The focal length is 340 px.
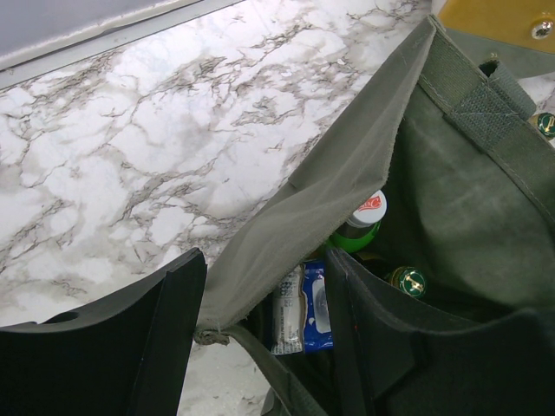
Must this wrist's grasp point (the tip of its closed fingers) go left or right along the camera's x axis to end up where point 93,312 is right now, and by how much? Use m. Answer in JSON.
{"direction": "left", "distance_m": 0.036}

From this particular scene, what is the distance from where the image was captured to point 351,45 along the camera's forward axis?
515 millimetres

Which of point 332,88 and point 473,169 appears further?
point 332,88

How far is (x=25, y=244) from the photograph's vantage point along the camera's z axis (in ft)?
1.321

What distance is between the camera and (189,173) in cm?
44.6

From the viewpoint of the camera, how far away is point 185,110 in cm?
45.9

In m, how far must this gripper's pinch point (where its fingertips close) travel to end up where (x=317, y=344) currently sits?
0.091

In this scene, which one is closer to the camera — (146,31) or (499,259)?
(499,259)

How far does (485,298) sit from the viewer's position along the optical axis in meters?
0.269

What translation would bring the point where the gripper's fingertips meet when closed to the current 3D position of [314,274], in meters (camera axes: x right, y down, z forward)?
(0.028, 0.020, 0.065)

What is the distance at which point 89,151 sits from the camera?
43.1 centimetres

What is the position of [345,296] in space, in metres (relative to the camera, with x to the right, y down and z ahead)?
(0.020, 0.026, 0.103)

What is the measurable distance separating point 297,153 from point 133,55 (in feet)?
0.859

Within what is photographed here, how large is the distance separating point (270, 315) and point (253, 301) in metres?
0.074

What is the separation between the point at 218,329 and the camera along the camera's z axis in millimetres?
145

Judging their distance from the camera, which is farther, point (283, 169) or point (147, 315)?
point (283, 169)

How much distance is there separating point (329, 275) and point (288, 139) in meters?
0.363

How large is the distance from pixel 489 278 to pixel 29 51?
22.83 inches

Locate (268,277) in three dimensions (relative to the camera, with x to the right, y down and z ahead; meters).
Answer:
(-0.005, 0.029, 0.150)

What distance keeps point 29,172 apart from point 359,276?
46.3cm

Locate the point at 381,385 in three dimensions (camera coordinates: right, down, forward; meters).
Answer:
(0.021, 0.036, 0.071)

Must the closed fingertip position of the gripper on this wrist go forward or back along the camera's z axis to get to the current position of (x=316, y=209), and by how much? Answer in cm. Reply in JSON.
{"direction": "forward", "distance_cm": 2.3}

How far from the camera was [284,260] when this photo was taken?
150mm

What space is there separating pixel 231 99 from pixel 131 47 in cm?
15.4

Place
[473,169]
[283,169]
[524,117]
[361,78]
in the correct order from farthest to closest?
[361,78] > [283,169] > [473,169] > [524,117]

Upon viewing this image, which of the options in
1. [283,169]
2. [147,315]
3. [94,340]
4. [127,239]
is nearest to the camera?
[94,340]

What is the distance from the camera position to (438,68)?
0.646ft
